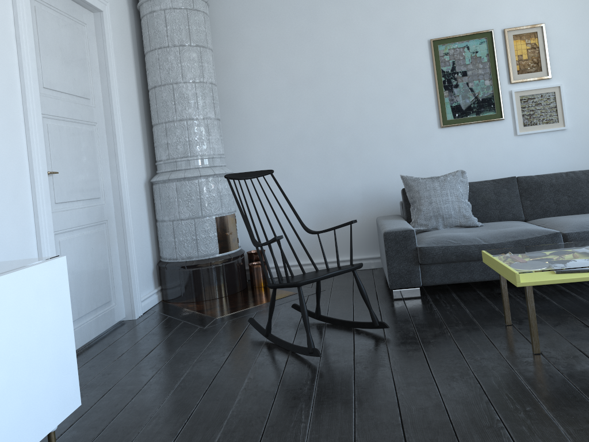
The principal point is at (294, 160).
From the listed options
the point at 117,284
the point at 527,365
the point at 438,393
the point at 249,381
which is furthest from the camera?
the point at 117,284

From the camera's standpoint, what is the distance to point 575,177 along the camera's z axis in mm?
4121

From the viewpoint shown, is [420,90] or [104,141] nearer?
[104,141]

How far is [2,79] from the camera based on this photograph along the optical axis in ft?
8.76

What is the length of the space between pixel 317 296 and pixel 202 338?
759mm

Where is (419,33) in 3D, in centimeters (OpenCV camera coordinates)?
(114, -116, 465)

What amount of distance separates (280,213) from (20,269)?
3.09 metres

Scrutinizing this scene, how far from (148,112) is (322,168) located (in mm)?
1672

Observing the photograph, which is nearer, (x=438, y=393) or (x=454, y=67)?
(x=438, y=393)

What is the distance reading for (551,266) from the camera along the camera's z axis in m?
8.91

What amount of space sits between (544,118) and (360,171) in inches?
66.6

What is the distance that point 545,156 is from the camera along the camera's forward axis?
4.52 m

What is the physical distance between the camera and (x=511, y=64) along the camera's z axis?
455cm

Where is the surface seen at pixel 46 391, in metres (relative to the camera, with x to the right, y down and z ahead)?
(-0.91, 0.85, 1.86)

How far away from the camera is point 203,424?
2.04 metres

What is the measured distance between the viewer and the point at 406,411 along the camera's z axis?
6.39ft

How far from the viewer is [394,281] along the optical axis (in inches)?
138

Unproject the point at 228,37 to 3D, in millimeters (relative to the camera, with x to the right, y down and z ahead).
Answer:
(-631, -1177, 4855)

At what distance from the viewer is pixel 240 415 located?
6.81 ft

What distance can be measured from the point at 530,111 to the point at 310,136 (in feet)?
6.52

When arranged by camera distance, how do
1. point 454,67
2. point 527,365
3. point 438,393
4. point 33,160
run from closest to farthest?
point 438,393, point 527,365, point 33,160, point 454,67

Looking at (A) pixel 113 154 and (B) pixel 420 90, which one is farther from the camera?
(B) pixel 420 90

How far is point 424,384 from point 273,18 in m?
3.58
